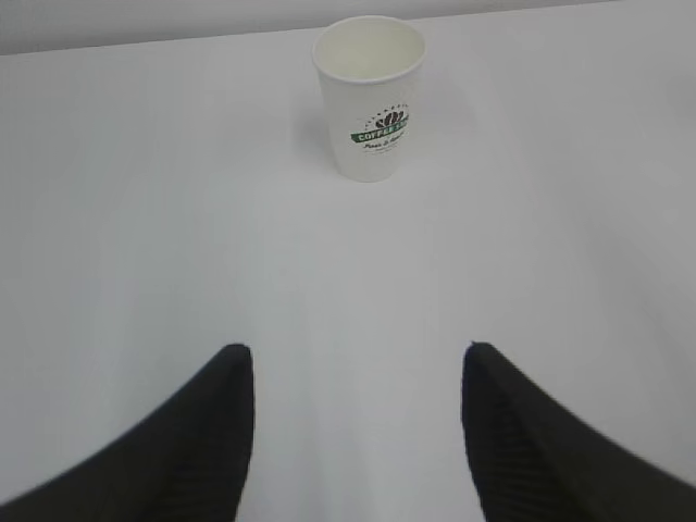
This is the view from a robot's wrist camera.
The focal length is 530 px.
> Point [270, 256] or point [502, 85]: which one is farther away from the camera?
point [502, 85]
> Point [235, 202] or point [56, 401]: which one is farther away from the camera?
point [235, 202]
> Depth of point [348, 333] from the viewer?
~394 mm
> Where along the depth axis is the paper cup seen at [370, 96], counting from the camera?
~401 mm
